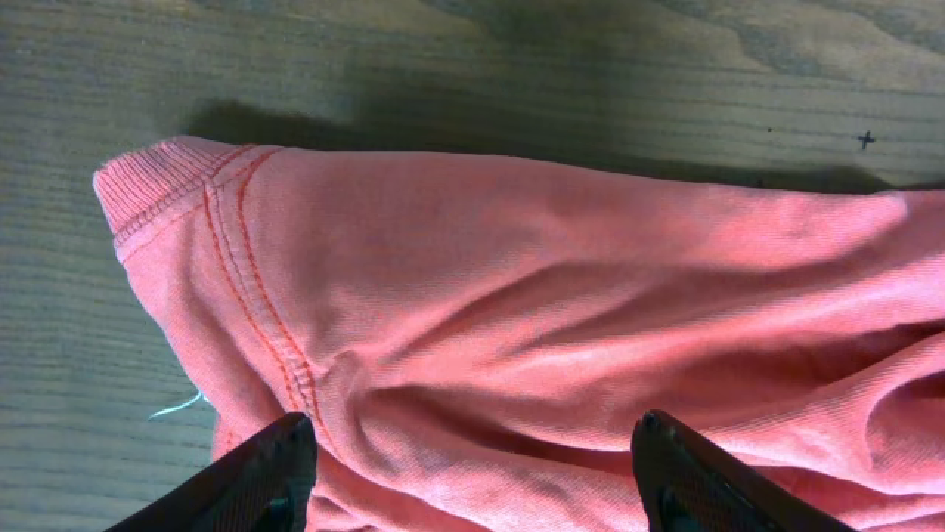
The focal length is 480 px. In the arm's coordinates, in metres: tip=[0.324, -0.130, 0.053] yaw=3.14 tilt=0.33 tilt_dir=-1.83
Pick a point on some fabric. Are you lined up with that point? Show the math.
Fabric: pixel (470, 303)
Going straight down, the gripper lands at: (458, 359)
Error right in the image ≈ 0.003 m
Error up in the image ≈ 0.017 m
Image right, in the arm's axes = (cos(yaw), sin(yaw)) = (cos(3.14), sin(3.14)) = (-1.000, 0.002)
Image up, in the arm's axes = (-sin(yaw), cos(yaw)) = (-0.002, -1.000)
Move = error right × image right + error up × image up = 0.003 × (-1.000, 0.002) + 0.017 × (-0.002, -1.000) = (-0.003, -0.017) m
New position = tip + move = (0.324, -0.130) + (-0.003, -0.017) = (0.321, -0.147) m
Distance to move = √((-0.003)² + (-0.017)²) = 0.017 m
Lined up (within 0.02 m)? 0.017 < 0.02, so yes
